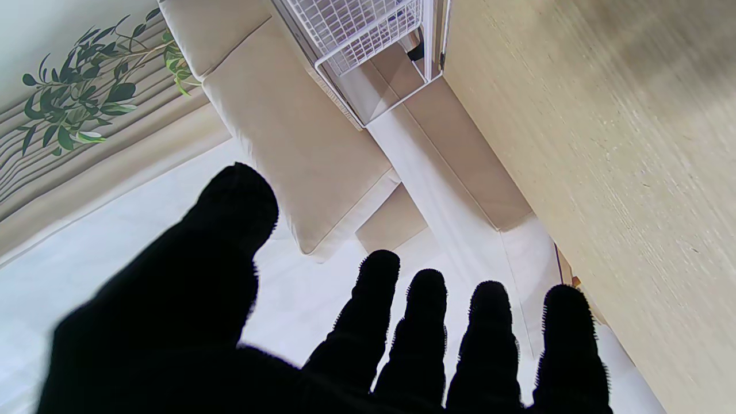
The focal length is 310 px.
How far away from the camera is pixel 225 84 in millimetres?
580

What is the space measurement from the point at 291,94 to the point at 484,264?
0.47m

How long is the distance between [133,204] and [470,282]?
728 mm

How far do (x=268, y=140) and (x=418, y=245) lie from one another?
0.34m

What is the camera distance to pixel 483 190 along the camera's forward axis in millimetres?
531

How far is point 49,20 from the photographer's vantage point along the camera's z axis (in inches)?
26.59

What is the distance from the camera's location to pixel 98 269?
27.25 inches

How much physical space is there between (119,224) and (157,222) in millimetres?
83

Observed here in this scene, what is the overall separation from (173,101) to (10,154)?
1.232ft

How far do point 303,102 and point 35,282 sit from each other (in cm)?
72.2

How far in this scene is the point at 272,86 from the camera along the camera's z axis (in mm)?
584

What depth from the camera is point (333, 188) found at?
22.69 inches

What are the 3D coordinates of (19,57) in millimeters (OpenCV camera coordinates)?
(-784, -333, 674)

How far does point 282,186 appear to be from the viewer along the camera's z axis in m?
0.57

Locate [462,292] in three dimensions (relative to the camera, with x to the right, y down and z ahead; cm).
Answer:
(15.6, 14.9, 56.0)

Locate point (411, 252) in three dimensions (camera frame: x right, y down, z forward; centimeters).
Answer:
(6.8, 8.0, 57.9)

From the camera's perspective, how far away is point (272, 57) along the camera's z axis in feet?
1.93

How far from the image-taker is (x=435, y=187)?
21.52 inches
